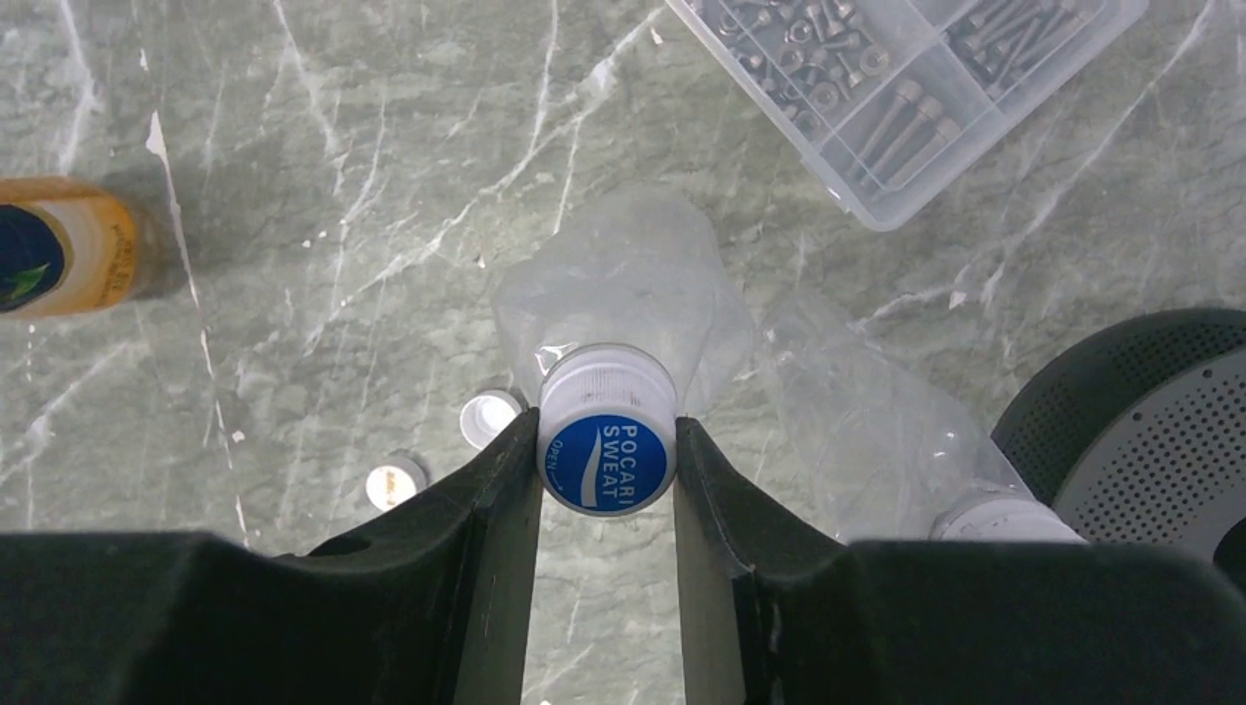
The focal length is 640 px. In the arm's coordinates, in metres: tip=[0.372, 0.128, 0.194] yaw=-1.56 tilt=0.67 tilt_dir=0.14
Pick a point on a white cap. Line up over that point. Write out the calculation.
White cap: pixel (607, 389)
Going straight down, the gripper lands at: (609, 429)
Gap right in the picture ≈ 0.002 m
Gap up in the picture ≈ 0.015 m
Picture right, in the arm's axes = (cos(yaw), sin(yaw)) = (cos(-1.56), sin(-1.56)) = (0.011, -1.000)
Picture up, in the arm's axes = (-sin(yaw), cos(yaw)) = (1.000, 0.011)
Move = gap right * picture right + gap up * picture up = 0.002 * (0.011, -1.000) + 0.015 * (1.000, 0.011) = (0.015, -0.002) m
Goal = tip + move = (0.372, 0.128) + (0.015, -0.002) = (0.387, 0.126) m
Distance to move = sqrt(0.015^2 + (-0.002)^2) = 0.015 m
Lined up before the move (within 0.02 m)? 0.015 < 0.02, so yes
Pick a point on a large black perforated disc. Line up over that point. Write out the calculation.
Large black perforated disc: pixel (1110, 370)
Going straight down, the gripper lands at: (609, 429)
Gap right in the picture ≈ 0.206 m
Gap up in the picture ≈ -0.018 m (measured in the arm's xy plane; from this camera angle, the point appears above the landing spot)
Picture right, in the arm's axes = (cos(yaw), sin(yaw)) = (cos(-1.56), sin(-1.56)) = (0.011, -1.000)
Picture up, in the arm's axes = (-sin(yaw), cos(yaw)) = (1.000, 0.011)
Move = gap right * picture right + gap up * picture up = 0.206 * (0.011, -1.000) + (-0.018) * (1.000, 0.011) = (-0.016, -0.206) m
Goal = tip + move = (0.372, 0.128) + (-0.016, -0.206) = (0.356, -0.078) m
Distance to move = sqrt((-0.016)^2 + (-0.206)^2) = 0.207 m
Lined up before the move (within 0.02 m)? 0.207 >= 0.02, so no
